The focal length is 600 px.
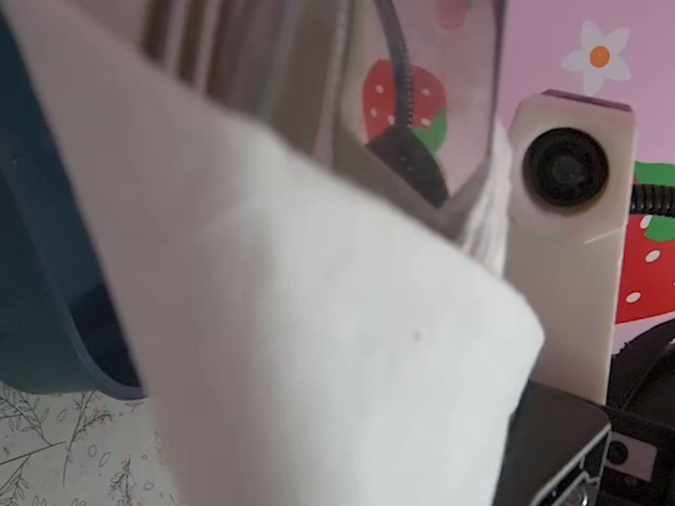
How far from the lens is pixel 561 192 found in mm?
157

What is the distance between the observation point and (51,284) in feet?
0.895

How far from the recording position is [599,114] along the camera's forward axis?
0.148m

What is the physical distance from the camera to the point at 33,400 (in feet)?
1.123

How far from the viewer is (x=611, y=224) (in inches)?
6.01

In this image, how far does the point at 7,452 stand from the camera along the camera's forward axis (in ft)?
1.058

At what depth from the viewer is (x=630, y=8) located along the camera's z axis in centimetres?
51.6

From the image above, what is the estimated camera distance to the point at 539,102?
154 millimetres

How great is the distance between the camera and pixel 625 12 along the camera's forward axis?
0.518m
